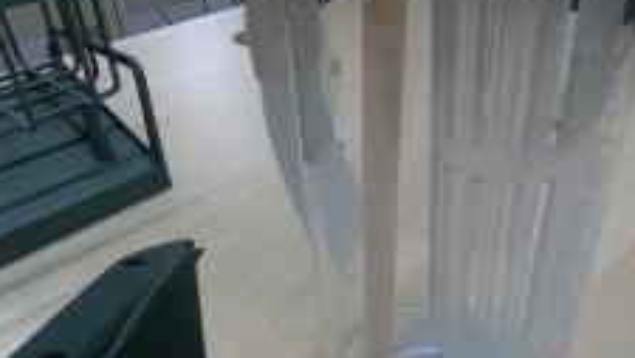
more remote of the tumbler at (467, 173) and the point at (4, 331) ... The point at (4, 331)
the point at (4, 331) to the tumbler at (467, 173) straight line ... 18.4 cm
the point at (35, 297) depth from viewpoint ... 23.9 cm
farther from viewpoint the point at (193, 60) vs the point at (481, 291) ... The point at (193, 60)
